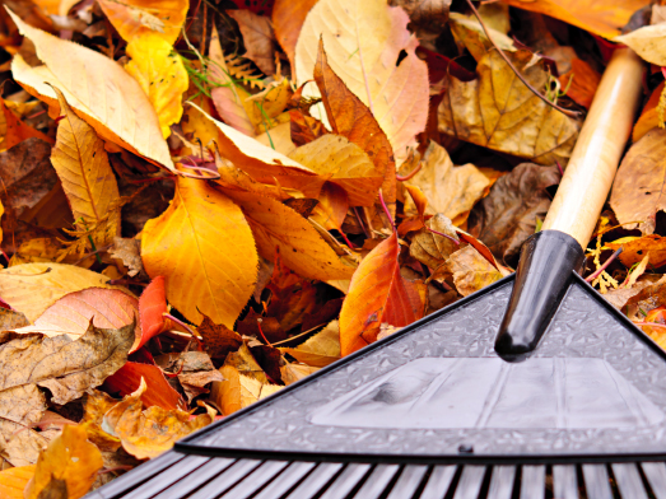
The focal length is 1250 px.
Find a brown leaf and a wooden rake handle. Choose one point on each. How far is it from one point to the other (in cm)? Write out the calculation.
Brown leaf: pixel (21, 393), depth ≈ 64.2 cm
Wooden rake handle: pixel (572, 208), depth ≈ 68.5 cm
Offset in the image plane ≈ 30.9 cm
Depth offset = 68.5 − 64.2 = 4.3 cm
Distance = √(offset in the image plane² + depth offset²) = √(30.9² + 4.3²) = 31.2 cm
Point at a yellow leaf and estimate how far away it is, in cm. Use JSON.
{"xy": [367, 55], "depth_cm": 71.8}
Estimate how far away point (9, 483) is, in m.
0.604
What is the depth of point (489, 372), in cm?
61.2
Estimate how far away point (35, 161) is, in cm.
72.5
